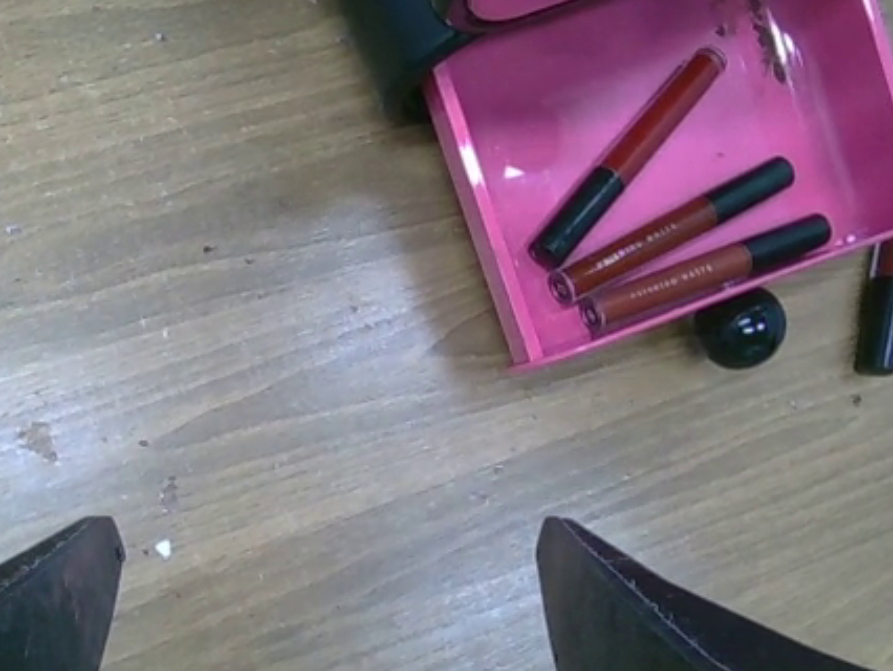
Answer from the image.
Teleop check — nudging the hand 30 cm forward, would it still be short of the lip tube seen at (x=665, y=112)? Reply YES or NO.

NO.

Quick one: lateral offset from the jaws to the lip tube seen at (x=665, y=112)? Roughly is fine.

Something like 12 cm to the right.

